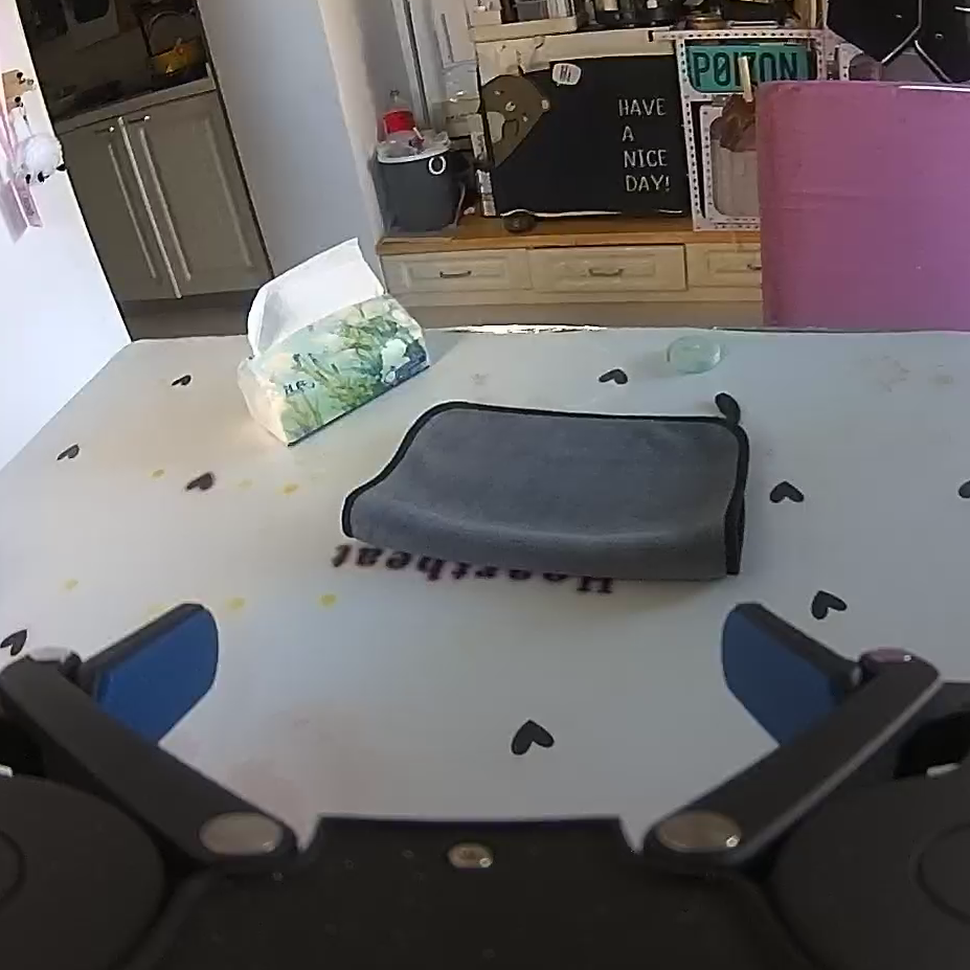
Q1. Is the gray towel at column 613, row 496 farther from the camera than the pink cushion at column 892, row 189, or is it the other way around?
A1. the pink cushion

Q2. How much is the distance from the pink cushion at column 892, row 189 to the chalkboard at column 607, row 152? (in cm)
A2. roughly 83.3 centimeters

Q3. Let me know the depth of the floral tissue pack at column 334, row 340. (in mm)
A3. roughly 731 millimeters

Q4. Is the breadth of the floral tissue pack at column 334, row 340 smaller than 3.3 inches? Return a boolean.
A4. false

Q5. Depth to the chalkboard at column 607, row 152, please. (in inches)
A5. roughly 84.7 inches

